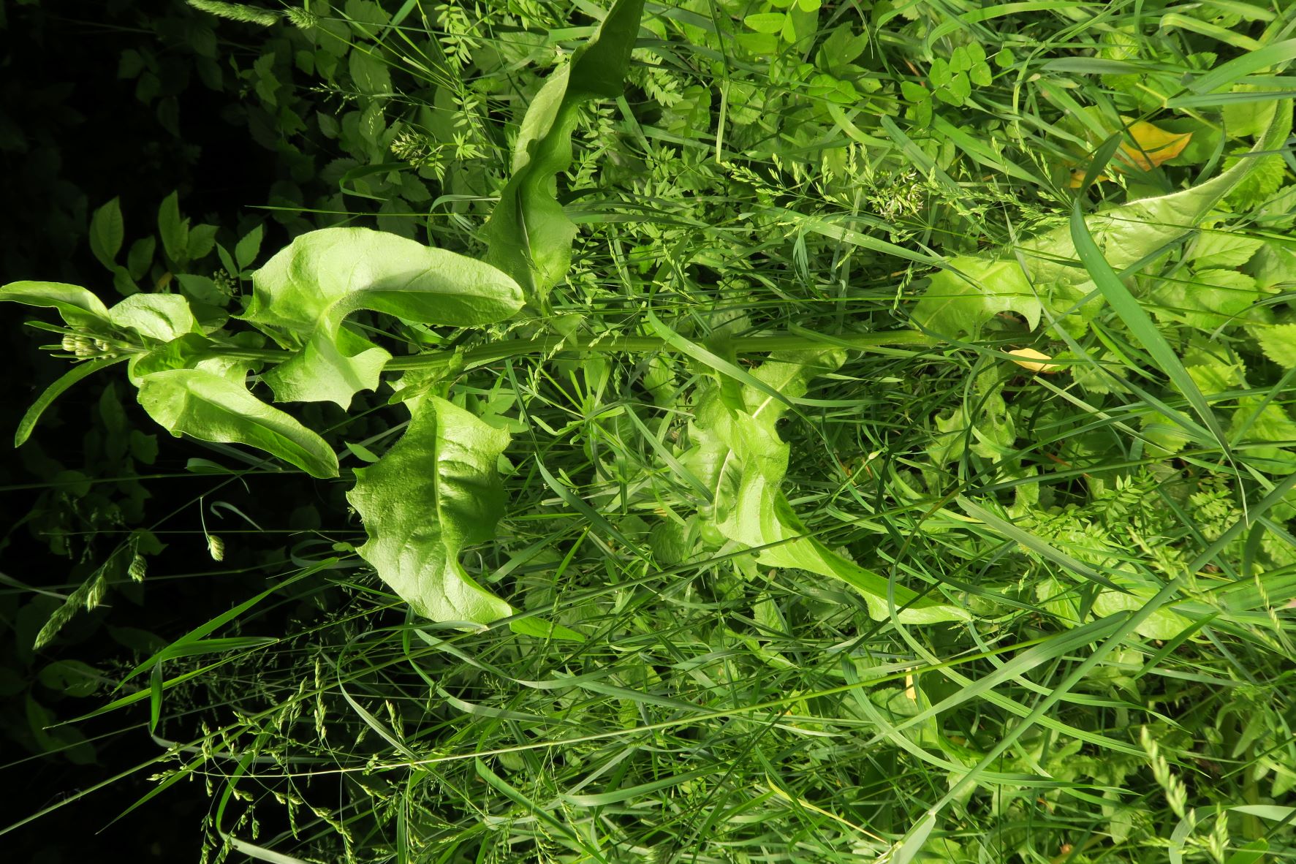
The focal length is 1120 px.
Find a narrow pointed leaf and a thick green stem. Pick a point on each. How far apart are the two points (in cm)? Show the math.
Narrow pointed leaf: pixel (55, 394), depth ≈ 45.9 cm
Thick green stem: pixel (626, 346), depth ≈ 54.5 cm
Gap across the image ≈ 23.4 cm
Depth gap = 54.5 − 45.9 = 8.6 cm
Straight-line distance = √(gap across the image² + depth gap²) = √(23.4² + 8.6²) = 24.9 cm
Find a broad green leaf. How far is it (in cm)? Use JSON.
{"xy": [759, 484], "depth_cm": 54.0}
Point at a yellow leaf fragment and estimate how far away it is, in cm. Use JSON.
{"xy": [1142, 149], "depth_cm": 58.7}
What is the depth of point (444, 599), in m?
0.50
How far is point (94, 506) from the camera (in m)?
0.86
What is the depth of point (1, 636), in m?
0.82
